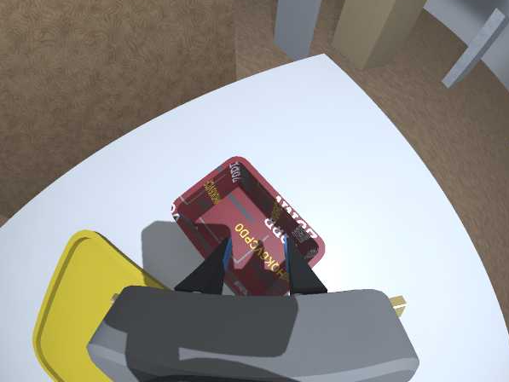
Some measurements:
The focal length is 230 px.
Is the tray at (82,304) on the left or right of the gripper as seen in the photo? left
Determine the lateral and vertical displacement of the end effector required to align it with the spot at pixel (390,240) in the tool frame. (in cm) right: 12.8, down: 4.7
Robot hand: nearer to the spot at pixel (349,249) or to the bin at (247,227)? bin at (247,227)
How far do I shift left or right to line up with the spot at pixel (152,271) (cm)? left: 9.9
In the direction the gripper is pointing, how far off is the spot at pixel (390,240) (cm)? 6.2
